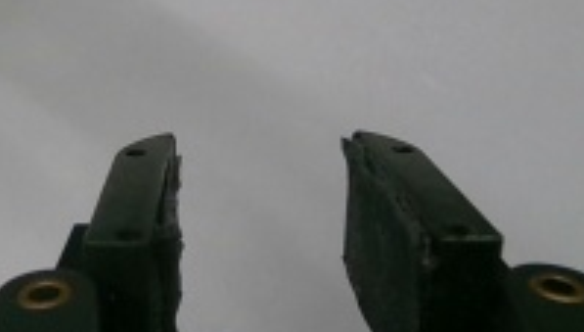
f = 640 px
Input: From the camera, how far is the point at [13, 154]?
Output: 17.9 cm
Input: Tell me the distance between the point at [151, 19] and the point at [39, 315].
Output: 15.8 cm
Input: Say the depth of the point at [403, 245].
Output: 8.0 cm
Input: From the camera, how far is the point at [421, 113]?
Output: 19.8 cm
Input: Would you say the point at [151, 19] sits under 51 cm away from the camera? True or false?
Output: true
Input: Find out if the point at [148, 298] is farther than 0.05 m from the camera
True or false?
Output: true
